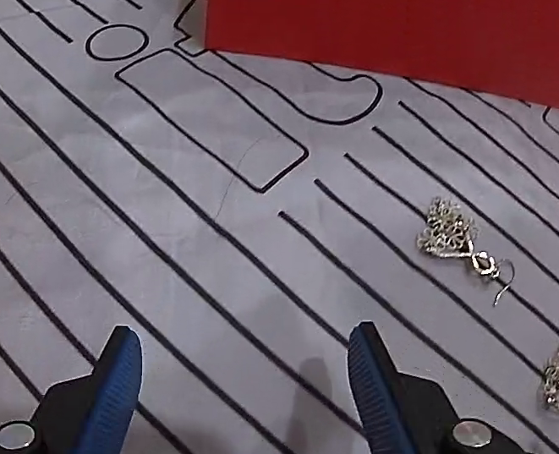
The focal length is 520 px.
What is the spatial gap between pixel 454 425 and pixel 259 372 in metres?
0.072

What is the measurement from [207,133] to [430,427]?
130 millimetres

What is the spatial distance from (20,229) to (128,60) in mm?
83

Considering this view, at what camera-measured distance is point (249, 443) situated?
0.133 meters

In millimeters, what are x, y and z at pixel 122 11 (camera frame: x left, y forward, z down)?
(69, 209, -95)

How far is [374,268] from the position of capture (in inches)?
6.56

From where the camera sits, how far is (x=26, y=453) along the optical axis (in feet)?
0.229

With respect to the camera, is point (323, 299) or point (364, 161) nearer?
point (323, 299)

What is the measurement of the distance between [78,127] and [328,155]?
0.091 m

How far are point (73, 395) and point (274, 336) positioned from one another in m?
0.071

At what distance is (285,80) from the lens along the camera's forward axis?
0.201m

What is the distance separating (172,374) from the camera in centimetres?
13.9

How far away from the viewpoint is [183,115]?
0.601 feet

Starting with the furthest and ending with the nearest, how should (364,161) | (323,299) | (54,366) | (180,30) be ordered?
1. (180,30)
2. (364,161)
3. (323,299)
4. (54,366)

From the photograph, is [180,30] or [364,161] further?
[180,30]

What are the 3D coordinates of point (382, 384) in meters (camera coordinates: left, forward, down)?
(-0.021, 0.098, 0.031)

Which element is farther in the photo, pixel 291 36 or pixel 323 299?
pixel 291 36

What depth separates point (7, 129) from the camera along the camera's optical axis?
0.167 meters

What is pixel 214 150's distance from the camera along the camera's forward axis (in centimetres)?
17.8

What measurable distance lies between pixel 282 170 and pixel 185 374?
0.253ft

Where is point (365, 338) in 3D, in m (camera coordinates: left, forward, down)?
(-0.020, 0.115, 0.025)

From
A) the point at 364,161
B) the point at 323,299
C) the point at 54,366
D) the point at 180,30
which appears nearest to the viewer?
the point at 54,366

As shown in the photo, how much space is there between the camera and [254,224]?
16.6 centimetres
